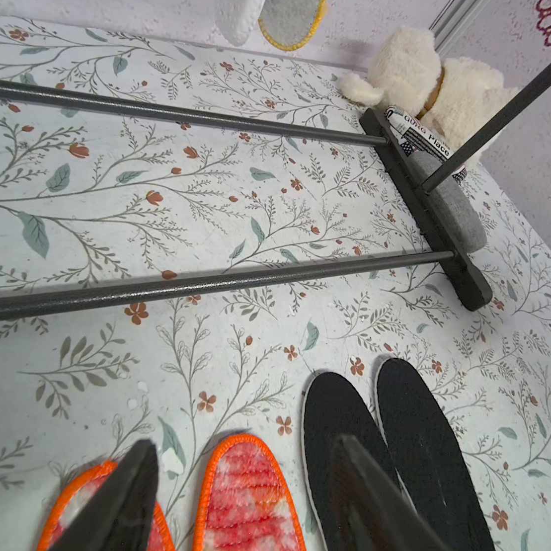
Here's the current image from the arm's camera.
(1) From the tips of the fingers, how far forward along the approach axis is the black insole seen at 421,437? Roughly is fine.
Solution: 5 inches more.
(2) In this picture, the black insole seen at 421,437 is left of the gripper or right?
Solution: Right!
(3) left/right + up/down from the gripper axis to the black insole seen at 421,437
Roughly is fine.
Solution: Move the gripper 6 inches right and 6 inches down.
